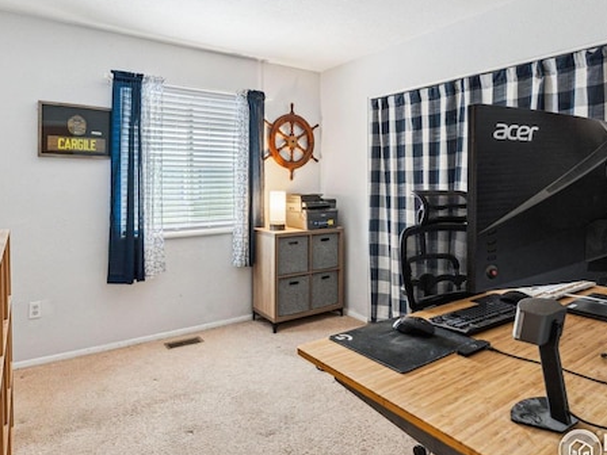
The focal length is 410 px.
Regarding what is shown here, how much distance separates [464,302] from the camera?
5.12 ft

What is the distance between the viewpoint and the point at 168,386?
2564 mm

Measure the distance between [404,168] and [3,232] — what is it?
275 centimetres

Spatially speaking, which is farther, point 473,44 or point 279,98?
point 279,98

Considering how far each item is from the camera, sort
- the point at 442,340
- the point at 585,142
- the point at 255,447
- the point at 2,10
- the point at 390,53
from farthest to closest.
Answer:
the point at 390,53 > the point at 2,10 > the point at 255,447 > the point at 442,340 > the point at 585,142

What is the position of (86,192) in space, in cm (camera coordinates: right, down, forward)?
(-161, -26, 297)

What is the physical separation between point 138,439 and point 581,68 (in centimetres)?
310

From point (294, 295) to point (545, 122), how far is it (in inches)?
117

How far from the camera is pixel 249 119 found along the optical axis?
3610 mm

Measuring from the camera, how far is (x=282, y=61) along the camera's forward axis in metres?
3.74

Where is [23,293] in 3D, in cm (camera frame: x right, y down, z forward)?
(-192, 45, 278)

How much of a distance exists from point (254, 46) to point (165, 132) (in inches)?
39.9

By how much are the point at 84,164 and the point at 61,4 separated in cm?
106

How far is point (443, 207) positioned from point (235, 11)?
1880mm

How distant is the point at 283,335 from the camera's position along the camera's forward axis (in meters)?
3.46

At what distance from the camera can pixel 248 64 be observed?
12.0 ft

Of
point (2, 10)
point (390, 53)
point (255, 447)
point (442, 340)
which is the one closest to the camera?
point (442, 340)

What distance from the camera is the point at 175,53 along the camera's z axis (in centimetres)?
326

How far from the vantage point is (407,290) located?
181 cm

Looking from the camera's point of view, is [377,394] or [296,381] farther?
[296,381]

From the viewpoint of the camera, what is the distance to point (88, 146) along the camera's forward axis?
2936 millimetres

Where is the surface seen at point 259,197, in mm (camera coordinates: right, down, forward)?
(-406, -282, 3697)
